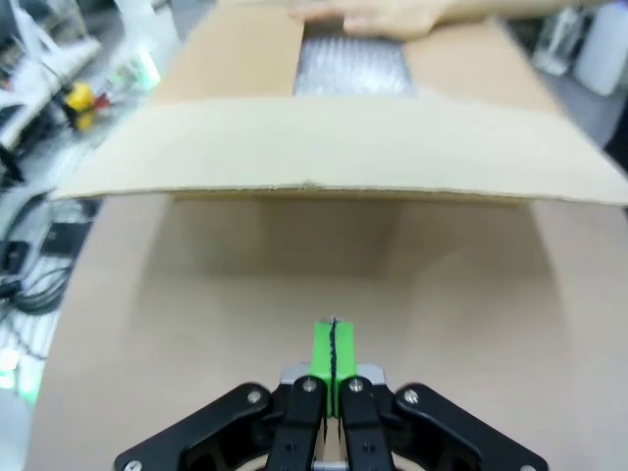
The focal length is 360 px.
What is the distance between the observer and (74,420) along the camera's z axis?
8.19 inches

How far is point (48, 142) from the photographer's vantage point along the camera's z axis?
0.64 metres

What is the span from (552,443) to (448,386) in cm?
10.0

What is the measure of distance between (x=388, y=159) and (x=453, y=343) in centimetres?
15.7

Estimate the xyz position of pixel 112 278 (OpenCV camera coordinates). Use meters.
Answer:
(-0.186, 0.031, 0.282)

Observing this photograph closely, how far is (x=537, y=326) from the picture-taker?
24.8 centimetres

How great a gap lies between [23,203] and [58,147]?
0.533ft

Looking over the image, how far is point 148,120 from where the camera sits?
21.9cm

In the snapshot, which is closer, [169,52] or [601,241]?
[601,241]

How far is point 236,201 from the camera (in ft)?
1.07

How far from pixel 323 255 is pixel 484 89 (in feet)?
0.65

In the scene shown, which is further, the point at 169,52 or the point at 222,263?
the point at 169,52

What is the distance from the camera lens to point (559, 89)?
7.040 ft

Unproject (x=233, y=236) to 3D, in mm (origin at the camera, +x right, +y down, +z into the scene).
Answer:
(-75, -6, 303)

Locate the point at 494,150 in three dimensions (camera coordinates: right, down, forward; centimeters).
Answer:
(9.4, -5.0, 17.2)

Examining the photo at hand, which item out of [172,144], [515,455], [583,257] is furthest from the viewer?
[583,257]

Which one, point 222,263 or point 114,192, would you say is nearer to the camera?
point 114,192

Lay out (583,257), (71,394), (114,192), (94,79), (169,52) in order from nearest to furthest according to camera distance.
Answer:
(114,192) → (71,394) → (583,257) → (169,52) → (94,79)

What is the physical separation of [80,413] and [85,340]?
0.209 feet

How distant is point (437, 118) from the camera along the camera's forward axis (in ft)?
0.66

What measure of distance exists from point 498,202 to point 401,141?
0.19m

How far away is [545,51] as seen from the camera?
2.34 meters

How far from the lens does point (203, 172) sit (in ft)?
0.51
